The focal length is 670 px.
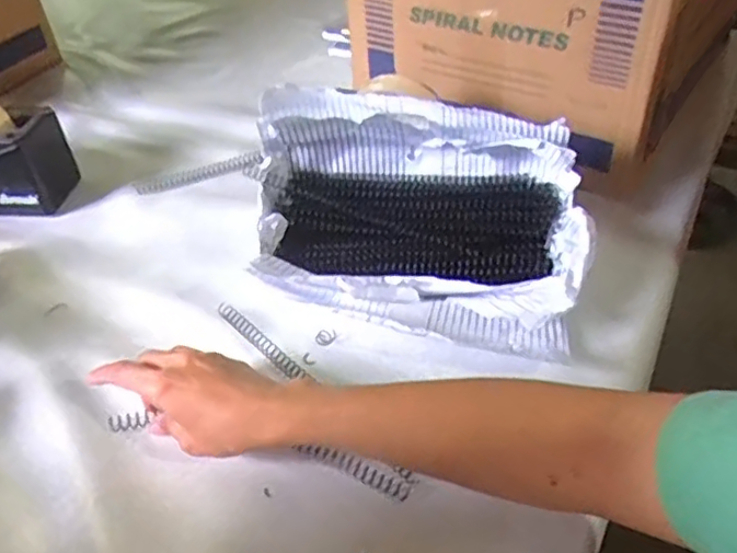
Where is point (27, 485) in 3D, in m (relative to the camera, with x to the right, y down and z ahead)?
(-0.230, 0.141, 0.456)

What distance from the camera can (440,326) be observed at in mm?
520

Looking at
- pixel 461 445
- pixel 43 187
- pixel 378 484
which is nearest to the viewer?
pixel 461 445

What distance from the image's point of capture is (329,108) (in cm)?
59.4

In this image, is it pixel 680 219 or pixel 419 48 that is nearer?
pixel 680 219

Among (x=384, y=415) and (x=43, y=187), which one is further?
(x=43, y=187)

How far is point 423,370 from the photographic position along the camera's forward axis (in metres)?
0.520

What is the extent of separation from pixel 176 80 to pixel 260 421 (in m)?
0.759

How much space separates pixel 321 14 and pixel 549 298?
31.95 inches

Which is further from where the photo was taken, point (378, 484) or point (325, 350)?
point (325, 350)

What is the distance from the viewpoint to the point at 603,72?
0.589m

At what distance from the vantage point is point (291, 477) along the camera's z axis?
1.471ft

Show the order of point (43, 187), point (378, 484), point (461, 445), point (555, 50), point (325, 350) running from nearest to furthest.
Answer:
1. point (461, 445)
2. point (378, 484)
3. point (325, 350)
4. point (555, 50)
5. point (43, 187)

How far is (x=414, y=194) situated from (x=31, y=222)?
39.2 centimetres

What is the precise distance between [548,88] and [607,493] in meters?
0.409

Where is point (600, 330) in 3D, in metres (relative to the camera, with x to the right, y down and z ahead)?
(0.187, 0.043, 0.530)

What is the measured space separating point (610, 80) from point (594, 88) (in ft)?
0.050

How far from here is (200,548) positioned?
0.418 m

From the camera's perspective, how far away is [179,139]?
2.691 ft

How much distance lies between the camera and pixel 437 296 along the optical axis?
549 millimetres

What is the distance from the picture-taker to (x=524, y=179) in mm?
598

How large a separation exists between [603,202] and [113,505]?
52.6 centimetres

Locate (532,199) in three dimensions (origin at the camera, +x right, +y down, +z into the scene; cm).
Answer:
(14.1, -6.6, 57.1)
